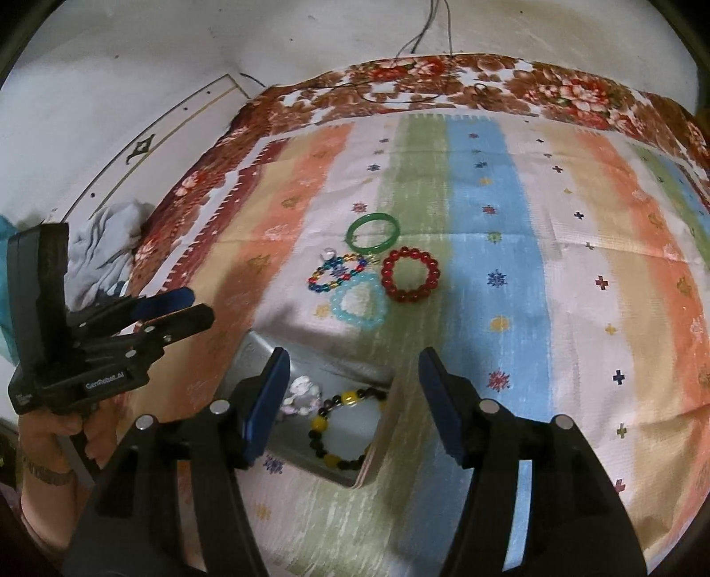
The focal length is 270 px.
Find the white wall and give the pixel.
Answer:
[221,40]

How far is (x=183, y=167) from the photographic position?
0.775 meters

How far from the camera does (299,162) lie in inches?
21.56

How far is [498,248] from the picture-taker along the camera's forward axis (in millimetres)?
298

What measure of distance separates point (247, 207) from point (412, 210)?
32.8cm

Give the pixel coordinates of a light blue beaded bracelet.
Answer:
(357,304)

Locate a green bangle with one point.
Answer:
[372, 233]

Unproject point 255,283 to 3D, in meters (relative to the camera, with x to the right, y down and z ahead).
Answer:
(-0.140, -0.006, 0.367)

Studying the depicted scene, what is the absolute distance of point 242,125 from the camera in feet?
2.739

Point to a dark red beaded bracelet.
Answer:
(410,275)

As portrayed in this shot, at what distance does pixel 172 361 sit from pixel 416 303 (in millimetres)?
344

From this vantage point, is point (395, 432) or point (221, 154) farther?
point (221, 154)

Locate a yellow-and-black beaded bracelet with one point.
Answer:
[341, 426]

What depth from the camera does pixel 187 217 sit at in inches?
22.01

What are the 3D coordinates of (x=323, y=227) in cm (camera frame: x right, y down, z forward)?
(-4.8, -8.9, 40.0)

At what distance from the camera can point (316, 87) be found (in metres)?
0.811

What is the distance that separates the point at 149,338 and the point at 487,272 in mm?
320

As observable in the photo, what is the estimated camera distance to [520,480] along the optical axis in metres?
0.153

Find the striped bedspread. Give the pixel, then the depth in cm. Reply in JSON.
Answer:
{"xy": [554, 266], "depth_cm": 26.0}

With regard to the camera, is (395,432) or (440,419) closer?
(440,419)

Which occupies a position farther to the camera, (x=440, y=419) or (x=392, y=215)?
(x=392, y=215)

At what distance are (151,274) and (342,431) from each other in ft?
1.644

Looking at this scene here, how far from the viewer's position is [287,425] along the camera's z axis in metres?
0.241
